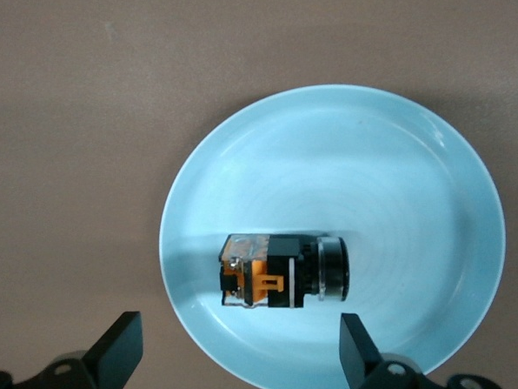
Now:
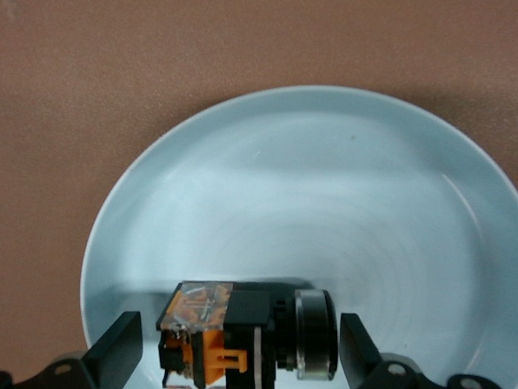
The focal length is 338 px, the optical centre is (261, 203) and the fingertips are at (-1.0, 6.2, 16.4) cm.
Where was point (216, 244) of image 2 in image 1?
[257, 205]
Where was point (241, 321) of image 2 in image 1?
[279, 254]
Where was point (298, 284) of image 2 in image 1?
[319, 234]
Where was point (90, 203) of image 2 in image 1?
[162, 175]
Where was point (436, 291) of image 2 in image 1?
[426, 241]
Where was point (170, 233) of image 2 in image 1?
[222, 197]
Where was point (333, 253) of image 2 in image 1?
[346, 212]
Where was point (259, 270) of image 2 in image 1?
[289, 224]
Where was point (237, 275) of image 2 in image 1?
[272, 228]
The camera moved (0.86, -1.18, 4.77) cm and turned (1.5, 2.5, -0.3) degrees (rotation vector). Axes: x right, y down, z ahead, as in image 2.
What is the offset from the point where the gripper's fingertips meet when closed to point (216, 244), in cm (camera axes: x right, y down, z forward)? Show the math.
Match in image 1: (257, 205)
Lens distortion: small
With the camera's turn undone = (257, 205) rotated by (-1.5, -2.5, 0.3) degrees = (242, 214)
Disparity in y = 214 - 244 = -30 px
Pixels from centre = 214 - 203 = 11 px
Depth = (focal length * move down - pixels from centre * move ahead) / disparity = (338 * (-1.18) - 11 * 4.77) / (-30) = (-398.84 - 52.47) / (-30) = -451.31 / (-30) = 15.0 cm
Right of the camera = (x - centre x) * depth / focal length = (216 - 261) * 15.0 / 338 = -2.0 cm
Down from the camera = (y - centre y) * depth / focal length = (244 - 203) * 15.0 / 338 = 1.8 cm
Offset = (right, down, depth) - fingertips = (-2.0, 1.8, 15.0) - (-1.0, 6.2, 16.4) = (-1.0, -4.4, -1.4) cm
If I closed now, would that point be between the fingertips? no
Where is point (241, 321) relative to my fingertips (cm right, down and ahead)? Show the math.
Match in image 1: (279, 254)
Lens distortion: small
With the camera's turn undone = (279, 254) rotated by (-1.5, -2.5, 0.3) degrees = (264, 263)
Disparity in y = 263 - 321 = -58 px
Pixels from centre = 263 - 203 = 60 px
Depth = (focal length * move down - pixels from centre * move ahead) / disparity = (338 * (-1.18) - 60 * 4.77) / (-58) = (-398.84 - 286.2) / (-58) = -685.04 / (-58) = 11.8 cm
Right of the camera = (x - centre x) * depth / focal length = (241 - 261) * 11.8 / 338 = -0.7 cm
Down from the camera = (y - centre y) * depth / focal length = (321 - 203) * 11.8 / 338 = 4.1 cm
Offset = (right, down, depth) - fingertips = (-0.7, 4.1, 11.8) - (-1.0, 6.2, 16.4) = (0.3, -2.1, -4.6) cm
If I closed now, would that point be between the fingertips? no
